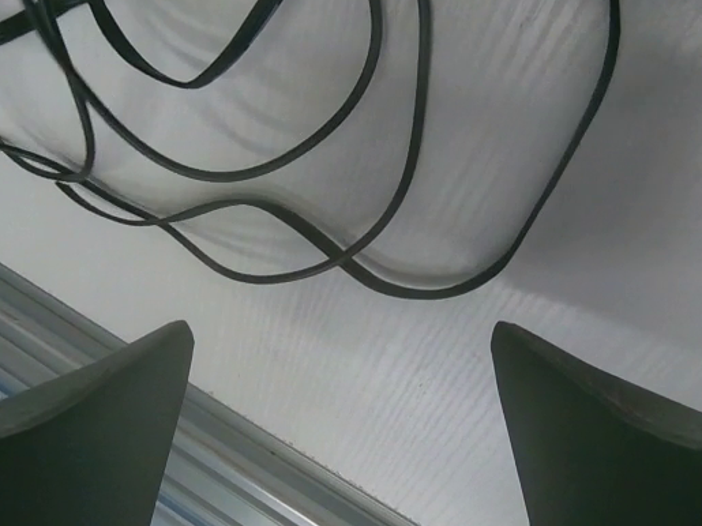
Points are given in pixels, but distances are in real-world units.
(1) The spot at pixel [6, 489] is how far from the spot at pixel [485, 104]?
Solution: 14 cm
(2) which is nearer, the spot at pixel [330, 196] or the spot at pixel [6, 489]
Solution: the spot at pixel [6, 489]
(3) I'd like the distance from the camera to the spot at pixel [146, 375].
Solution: 12 cm
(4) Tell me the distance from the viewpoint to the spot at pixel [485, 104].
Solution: 15 cm
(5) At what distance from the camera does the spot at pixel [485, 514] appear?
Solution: 21 cm
